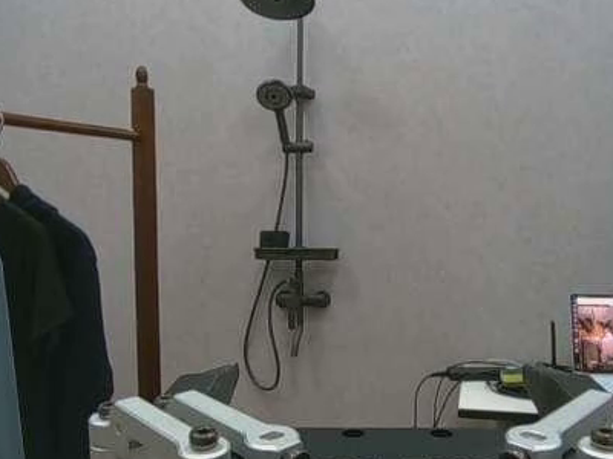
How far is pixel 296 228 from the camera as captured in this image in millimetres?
2112

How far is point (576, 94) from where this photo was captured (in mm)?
1893

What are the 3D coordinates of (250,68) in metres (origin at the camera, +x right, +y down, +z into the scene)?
(-0.199, -0.586, 2.214)

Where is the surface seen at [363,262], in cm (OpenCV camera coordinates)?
(20.3, 11.5, 209.4)

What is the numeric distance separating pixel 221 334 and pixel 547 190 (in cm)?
125.7

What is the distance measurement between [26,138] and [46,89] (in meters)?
0.209

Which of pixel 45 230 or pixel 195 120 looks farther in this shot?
pixel 195 120

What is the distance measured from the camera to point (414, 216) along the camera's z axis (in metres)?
2.043

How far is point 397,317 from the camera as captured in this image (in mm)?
2061

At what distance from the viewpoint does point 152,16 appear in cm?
232.7

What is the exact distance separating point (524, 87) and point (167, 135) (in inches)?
50.81

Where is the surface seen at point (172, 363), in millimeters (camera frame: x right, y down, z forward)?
(-499, 504, 2300)

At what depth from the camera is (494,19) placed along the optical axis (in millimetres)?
1968

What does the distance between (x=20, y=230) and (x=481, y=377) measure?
4.273 feet

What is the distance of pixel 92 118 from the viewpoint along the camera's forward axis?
2378 mm

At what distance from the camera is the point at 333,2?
6.974 feet

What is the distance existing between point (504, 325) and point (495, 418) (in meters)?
0.559

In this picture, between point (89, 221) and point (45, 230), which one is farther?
point (89, 221)

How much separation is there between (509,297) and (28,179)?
1.890 m

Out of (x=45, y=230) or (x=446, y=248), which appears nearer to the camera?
(x=45, y=230)

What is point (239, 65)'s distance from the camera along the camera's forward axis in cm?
222.6
